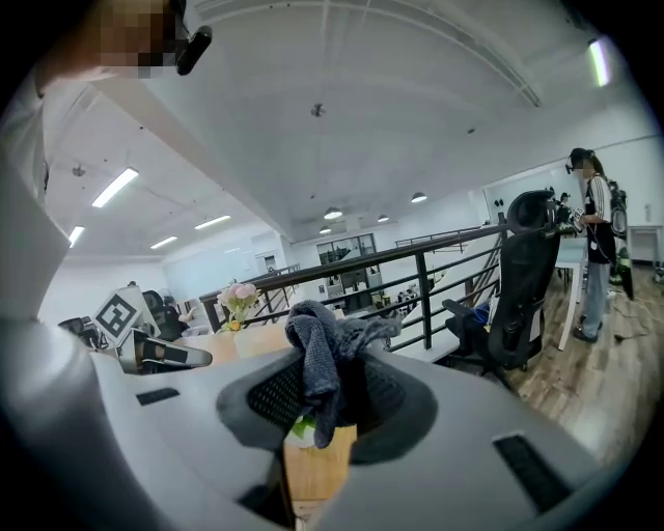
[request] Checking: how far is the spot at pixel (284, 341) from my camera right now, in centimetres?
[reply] Somewhere near 62.8cm.
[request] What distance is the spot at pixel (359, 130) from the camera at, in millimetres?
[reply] About 2530mm.
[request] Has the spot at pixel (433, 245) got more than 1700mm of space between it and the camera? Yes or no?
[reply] No.
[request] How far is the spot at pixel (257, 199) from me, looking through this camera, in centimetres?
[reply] The depth is 229.8cm.
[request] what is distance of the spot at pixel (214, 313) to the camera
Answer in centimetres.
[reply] 91.7cm.
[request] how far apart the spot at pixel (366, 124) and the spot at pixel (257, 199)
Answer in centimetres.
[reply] Straight line: 254.6cm.
